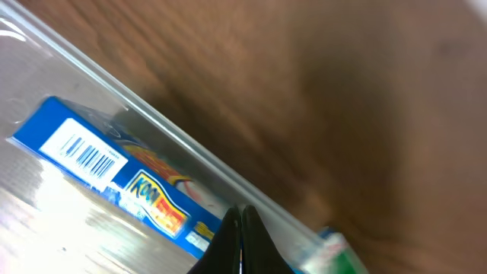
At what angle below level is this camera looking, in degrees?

about 76°

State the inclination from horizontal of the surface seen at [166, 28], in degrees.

about 0°

